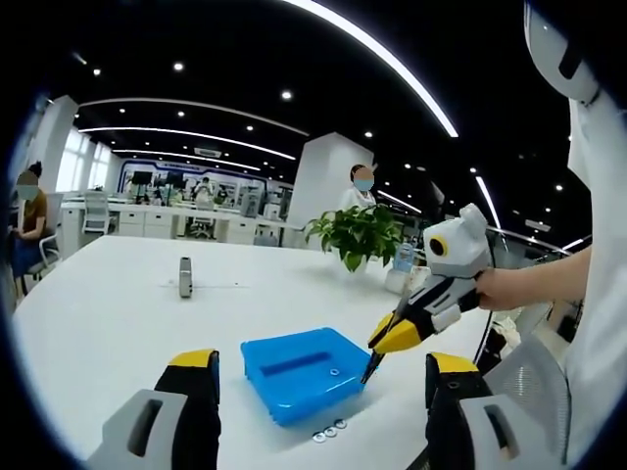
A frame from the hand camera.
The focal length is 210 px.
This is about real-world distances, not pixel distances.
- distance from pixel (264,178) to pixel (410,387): 562.9 cm
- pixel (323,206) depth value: 304.7 cm
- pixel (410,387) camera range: 27.4 cm
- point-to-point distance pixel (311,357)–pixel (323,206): 286.8 cm
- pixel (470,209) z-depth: 18.7 cm
